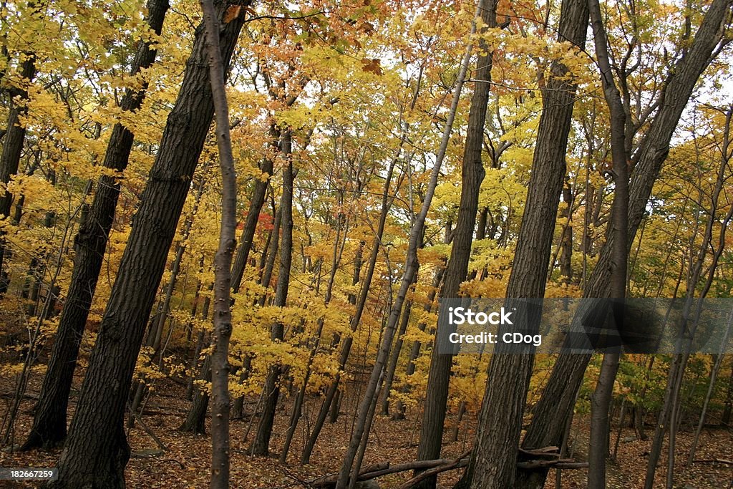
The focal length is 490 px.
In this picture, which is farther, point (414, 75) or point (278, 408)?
point (278, 408)

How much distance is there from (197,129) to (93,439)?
2.51m

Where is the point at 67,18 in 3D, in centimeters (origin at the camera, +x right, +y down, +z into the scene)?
(-336, -254, 550)

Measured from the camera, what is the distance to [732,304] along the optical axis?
9.11 m

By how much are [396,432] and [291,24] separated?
596 inches

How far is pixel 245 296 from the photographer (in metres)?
8.87

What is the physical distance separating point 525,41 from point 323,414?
7.54 metres

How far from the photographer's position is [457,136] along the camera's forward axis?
29.0ft

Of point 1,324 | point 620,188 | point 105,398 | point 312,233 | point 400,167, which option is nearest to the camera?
point 620,188

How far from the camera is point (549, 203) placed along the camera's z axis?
194 inches

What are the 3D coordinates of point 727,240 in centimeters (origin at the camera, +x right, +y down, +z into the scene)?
(770, -9, 1043)

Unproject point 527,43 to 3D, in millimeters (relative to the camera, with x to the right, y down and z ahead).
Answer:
(1386, -1735, 4223)

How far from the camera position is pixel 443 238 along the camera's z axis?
18.5 m

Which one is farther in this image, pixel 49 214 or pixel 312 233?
pixel 312 233

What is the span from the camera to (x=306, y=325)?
9.54 metres

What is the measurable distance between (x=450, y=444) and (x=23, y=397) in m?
11.1

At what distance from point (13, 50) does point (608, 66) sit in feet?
21.1

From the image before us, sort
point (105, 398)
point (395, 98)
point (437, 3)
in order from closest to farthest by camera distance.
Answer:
point (105, 398) < point (437, 3) < point (395, 98)

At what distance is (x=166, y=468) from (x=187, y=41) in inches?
252

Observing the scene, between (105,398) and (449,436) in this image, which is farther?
(449,436)

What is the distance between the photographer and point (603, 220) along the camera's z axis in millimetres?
13227

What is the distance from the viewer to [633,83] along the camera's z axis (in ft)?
27.4

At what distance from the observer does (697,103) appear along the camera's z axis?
753 cm
